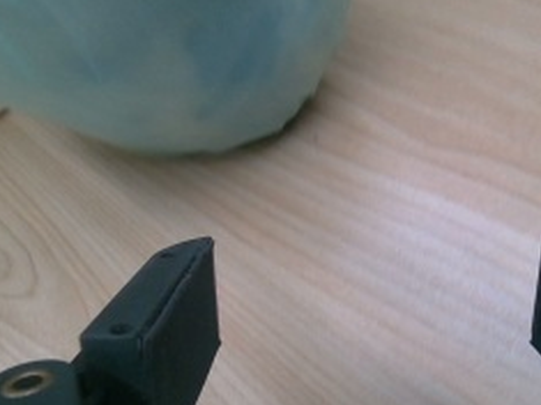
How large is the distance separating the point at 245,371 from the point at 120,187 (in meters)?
0.088

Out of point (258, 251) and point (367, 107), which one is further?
point (367, 107)

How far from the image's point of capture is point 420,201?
0.159m

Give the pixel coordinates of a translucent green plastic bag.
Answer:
[107,49]

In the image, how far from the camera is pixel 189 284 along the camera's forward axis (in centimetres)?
8.4

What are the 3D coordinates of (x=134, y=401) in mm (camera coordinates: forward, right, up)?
(67, -18, -26)

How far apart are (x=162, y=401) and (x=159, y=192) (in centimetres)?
12.3

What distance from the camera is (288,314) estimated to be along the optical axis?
0.146 m

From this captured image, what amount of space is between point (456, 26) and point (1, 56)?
164mm

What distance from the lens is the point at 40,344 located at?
16.0cm

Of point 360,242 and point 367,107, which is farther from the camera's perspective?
point 367,107

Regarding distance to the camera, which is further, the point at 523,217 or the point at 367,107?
the point at 367,107

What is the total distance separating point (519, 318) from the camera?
0.424ft

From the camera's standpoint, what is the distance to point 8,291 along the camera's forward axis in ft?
0.575

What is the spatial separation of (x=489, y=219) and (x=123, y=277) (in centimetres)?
11.8

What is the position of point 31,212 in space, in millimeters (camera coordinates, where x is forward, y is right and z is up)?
(194, -87, -4)

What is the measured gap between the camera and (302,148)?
0.183m

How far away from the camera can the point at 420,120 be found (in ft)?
0.585
